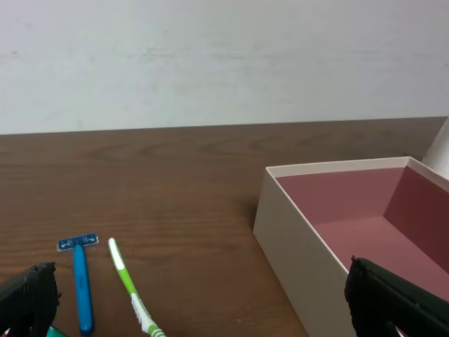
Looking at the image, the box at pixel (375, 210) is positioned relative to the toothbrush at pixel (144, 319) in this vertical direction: up.
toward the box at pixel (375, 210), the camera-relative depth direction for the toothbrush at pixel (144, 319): farther
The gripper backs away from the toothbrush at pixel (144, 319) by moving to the right.
